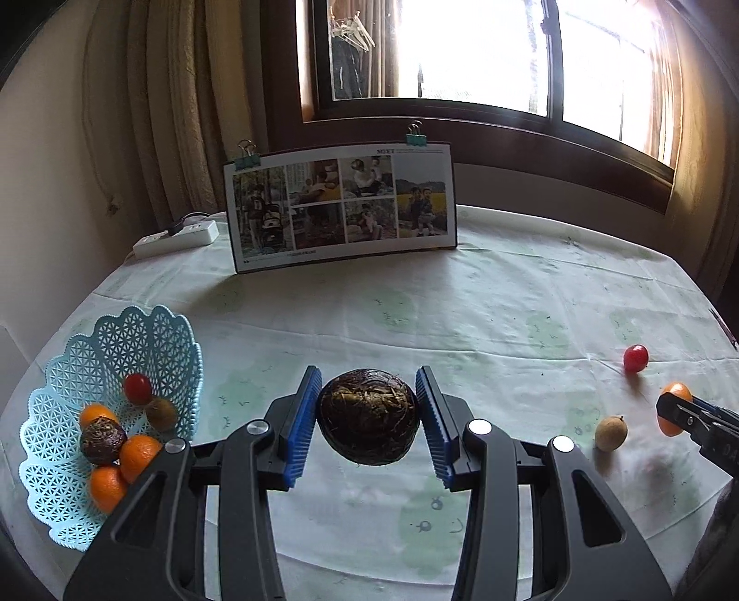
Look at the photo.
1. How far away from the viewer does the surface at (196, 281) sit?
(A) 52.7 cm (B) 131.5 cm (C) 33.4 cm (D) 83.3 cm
(C)
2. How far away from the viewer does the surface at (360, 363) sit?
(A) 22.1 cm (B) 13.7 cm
(A)
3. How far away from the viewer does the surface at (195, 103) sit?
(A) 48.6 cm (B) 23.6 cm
(A)
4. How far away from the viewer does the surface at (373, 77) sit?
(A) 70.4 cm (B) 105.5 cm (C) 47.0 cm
(A)
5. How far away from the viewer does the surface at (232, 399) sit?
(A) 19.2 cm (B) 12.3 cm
(A)
